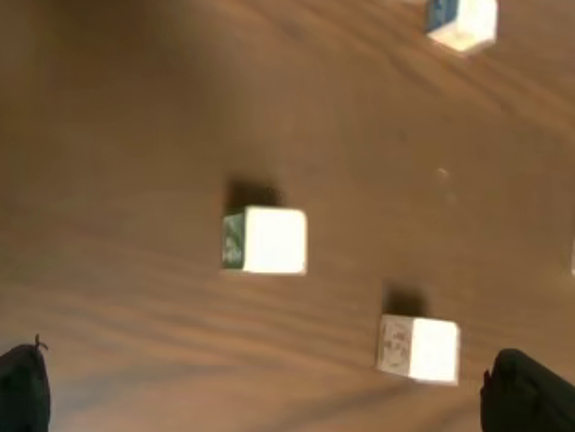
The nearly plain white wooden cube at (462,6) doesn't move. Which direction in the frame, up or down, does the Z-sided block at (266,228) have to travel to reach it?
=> up
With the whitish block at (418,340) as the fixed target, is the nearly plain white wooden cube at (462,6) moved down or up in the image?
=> down
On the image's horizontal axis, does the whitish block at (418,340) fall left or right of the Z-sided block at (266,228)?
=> right
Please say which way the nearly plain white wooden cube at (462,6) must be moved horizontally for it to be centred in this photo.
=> left
